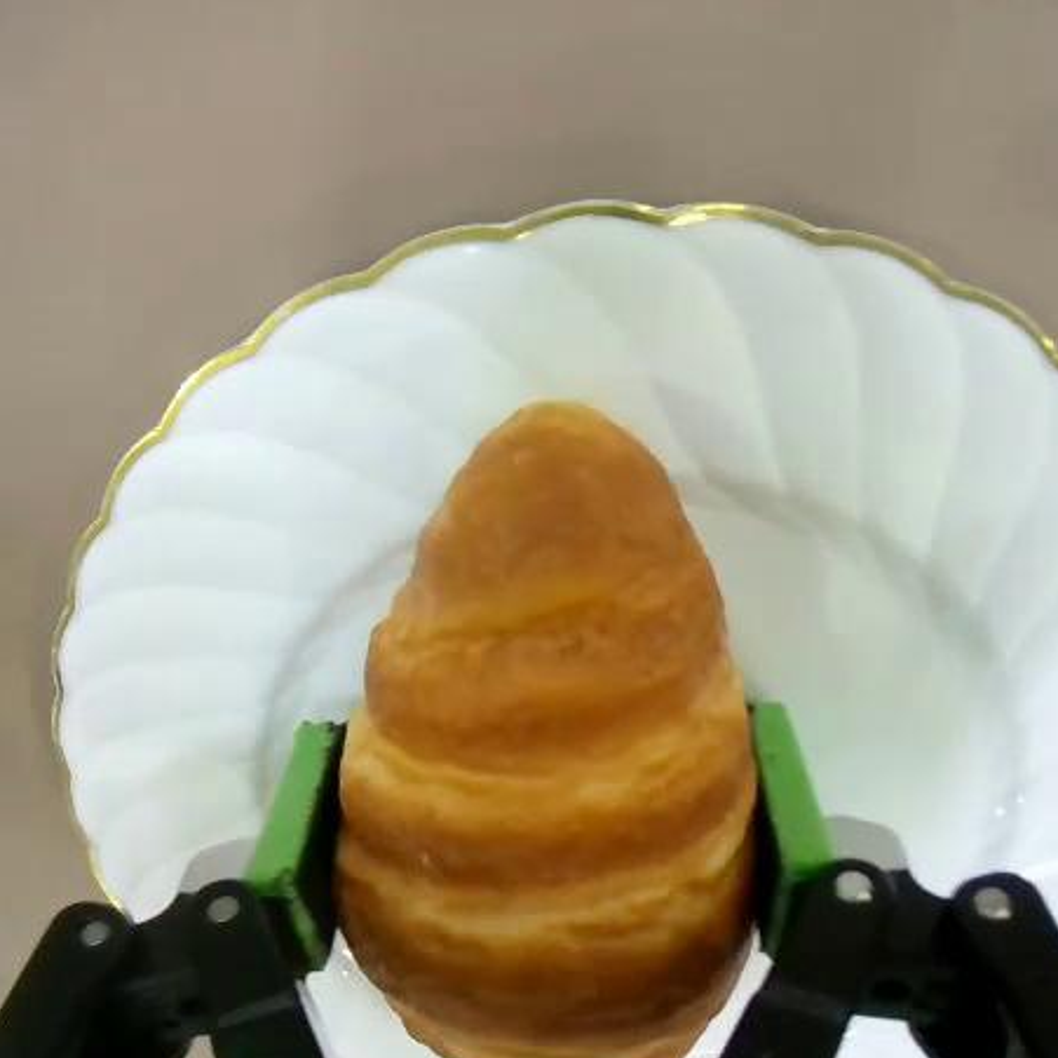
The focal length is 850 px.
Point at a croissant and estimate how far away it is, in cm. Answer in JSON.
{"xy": [552, 747], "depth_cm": 10.0}
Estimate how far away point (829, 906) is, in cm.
9.1
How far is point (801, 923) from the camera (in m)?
0.09
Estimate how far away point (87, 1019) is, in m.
0.08
